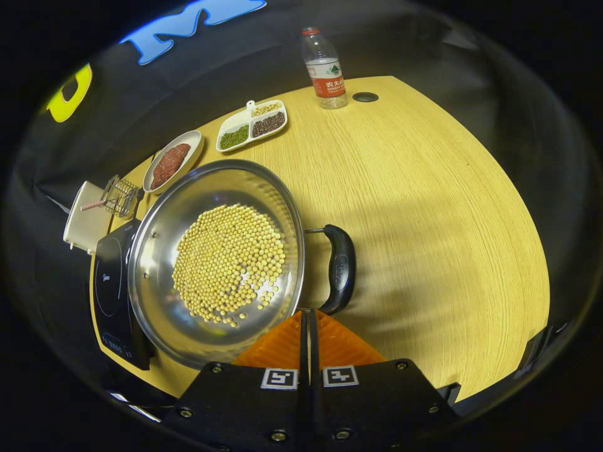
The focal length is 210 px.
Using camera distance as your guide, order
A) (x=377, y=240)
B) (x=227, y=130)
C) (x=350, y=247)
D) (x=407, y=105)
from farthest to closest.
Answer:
(x=227, y=130)
(x=407, y=105)
(x=377, y=240)
(x=350, y=247)

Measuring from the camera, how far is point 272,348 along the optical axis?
9.0 cm

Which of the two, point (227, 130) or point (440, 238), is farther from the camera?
point (227, 130)

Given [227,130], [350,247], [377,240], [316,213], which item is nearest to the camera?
[350,247]

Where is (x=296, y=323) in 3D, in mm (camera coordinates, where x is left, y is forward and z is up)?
(4, 118, -72)

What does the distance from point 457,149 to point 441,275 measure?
233 millimetres

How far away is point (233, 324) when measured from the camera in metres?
0.214

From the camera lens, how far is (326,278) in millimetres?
219

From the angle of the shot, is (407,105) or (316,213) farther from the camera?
(407,105)

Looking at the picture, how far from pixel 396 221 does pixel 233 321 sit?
0.243 m

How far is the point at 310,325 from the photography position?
0.376 feet

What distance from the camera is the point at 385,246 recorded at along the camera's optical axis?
0.215 m

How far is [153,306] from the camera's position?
22.3 cm

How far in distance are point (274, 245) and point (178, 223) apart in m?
0.181

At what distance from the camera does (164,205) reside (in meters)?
0.278

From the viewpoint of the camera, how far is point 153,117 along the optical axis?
40.4 centimetres

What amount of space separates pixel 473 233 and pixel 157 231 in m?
0.463

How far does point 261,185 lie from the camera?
0.239m

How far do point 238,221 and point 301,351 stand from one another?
22.2 centimetres

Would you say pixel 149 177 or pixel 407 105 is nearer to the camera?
pixel 407 105

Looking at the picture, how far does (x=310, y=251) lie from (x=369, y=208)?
0.094 metres

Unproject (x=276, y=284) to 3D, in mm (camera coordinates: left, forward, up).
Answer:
(29, 225, -76)

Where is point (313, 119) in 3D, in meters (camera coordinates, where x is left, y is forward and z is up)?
(-0.023, 0.352, 0.240)
